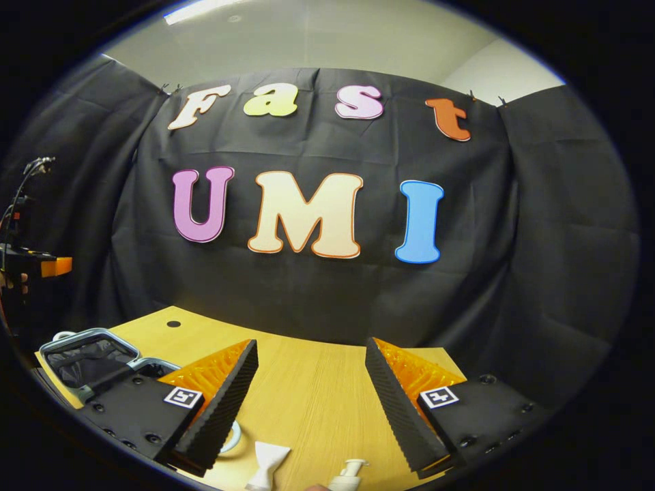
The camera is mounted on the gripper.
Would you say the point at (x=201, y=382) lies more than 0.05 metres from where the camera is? yes
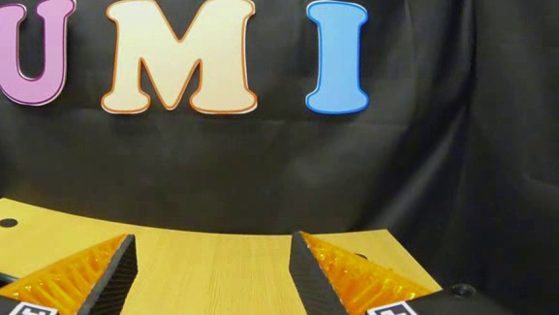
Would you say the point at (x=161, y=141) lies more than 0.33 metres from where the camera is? yes
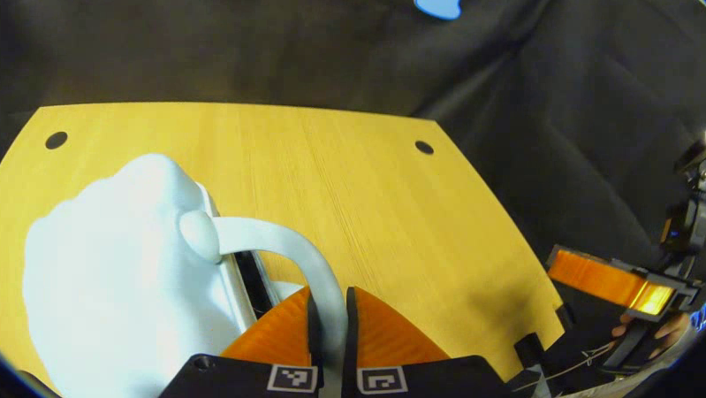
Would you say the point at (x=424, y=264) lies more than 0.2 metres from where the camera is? yes
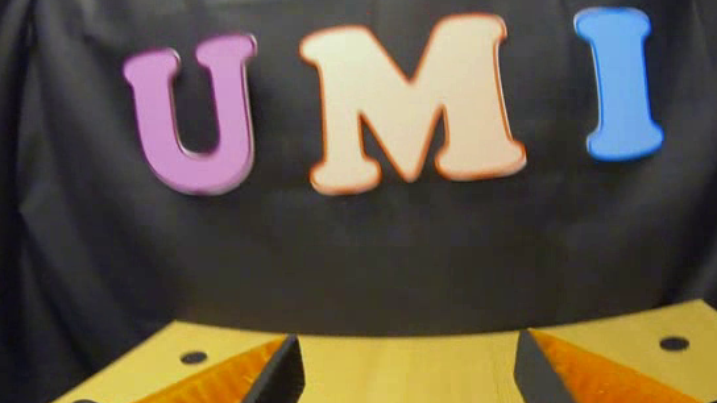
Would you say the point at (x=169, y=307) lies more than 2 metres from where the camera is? no
